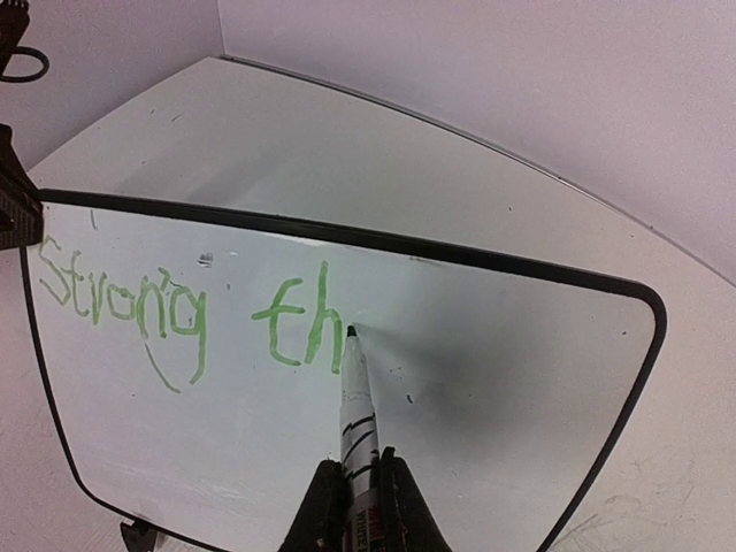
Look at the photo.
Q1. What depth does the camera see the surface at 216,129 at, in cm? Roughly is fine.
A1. Approx. 51 cm.

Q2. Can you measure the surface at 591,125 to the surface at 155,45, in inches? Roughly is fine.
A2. Approx. 29 in.

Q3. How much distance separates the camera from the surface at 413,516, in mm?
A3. Approx. 66 mm.

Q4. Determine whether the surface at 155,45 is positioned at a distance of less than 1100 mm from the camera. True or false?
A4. True.

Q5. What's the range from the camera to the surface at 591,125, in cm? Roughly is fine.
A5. Approx. 43 cm.

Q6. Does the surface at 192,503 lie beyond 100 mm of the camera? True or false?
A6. True.

